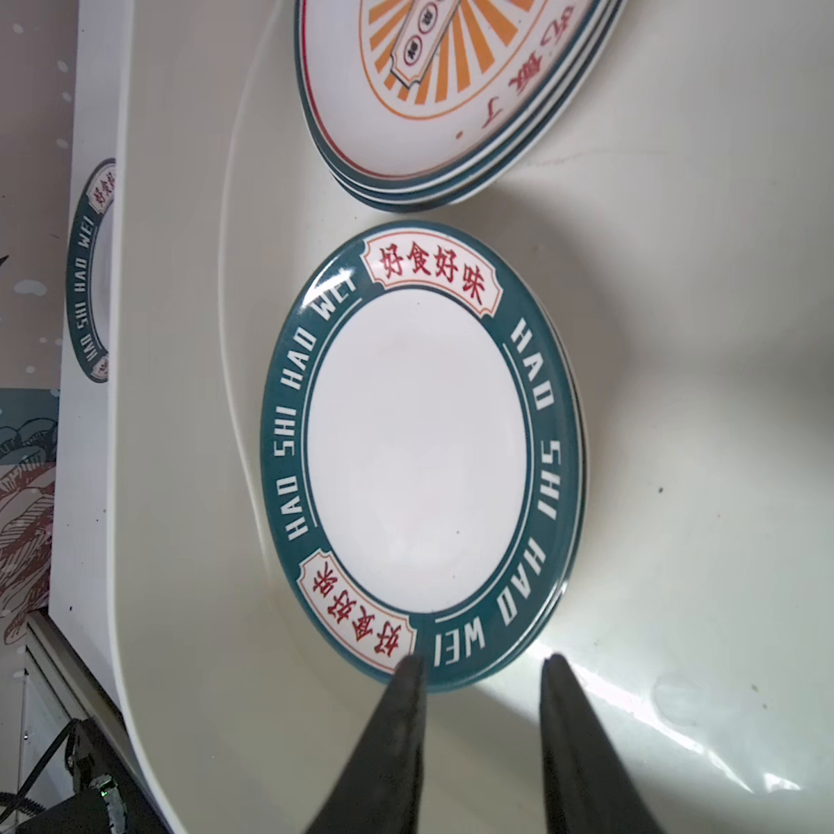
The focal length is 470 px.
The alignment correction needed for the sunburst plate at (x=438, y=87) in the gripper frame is 16 mm to the left and 112 mm up.
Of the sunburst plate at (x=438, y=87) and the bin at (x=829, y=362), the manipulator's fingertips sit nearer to the bin.
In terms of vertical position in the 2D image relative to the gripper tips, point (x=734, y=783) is further down.
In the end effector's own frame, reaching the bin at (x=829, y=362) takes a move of 102 mm to the right, 38 mm up and 65 mm forward.
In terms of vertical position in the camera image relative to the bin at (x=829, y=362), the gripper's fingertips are further down.
